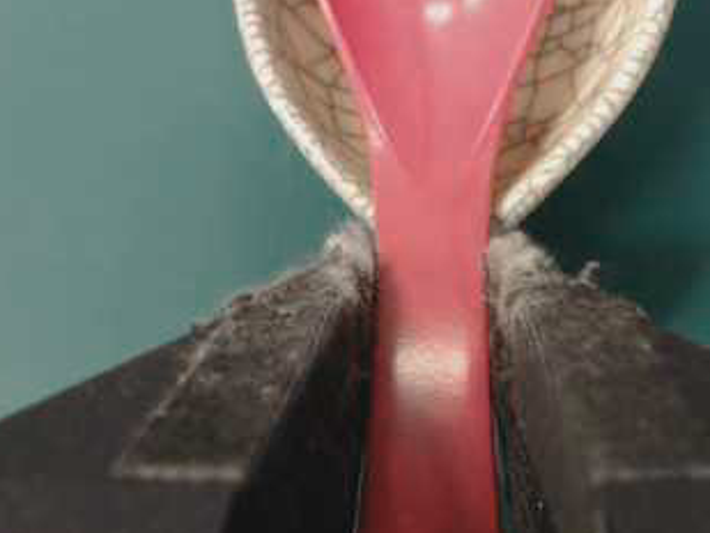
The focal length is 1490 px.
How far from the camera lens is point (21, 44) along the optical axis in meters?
0.235

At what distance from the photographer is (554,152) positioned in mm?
189

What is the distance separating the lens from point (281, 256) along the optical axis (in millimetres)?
210

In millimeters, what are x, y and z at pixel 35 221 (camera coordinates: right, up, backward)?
(-46, 6, -217)

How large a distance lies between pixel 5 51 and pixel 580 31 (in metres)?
0.091

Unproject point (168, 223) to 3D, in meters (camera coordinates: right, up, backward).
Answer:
(-0.026, 0.006, -0.215)

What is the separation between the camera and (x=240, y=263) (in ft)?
0.689

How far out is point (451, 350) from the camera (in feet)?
0.519

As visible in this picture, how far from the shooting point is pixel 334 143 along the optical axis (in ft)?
0.645

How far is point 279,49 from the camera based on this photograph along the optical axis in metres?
0.206

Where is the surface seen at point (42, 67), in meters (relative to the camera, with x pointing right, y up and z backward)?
(-0.048, 0.031, -0.233)

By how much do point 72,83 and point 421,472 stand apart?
10.5 cm

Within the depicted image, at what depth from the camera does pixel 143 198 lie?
0.714 ft

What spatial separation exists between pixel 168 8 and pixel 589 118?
0.259ft

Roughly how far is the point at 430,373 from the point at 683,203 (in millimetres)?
68

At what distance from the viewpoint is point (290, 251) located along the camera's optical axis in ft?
0.691
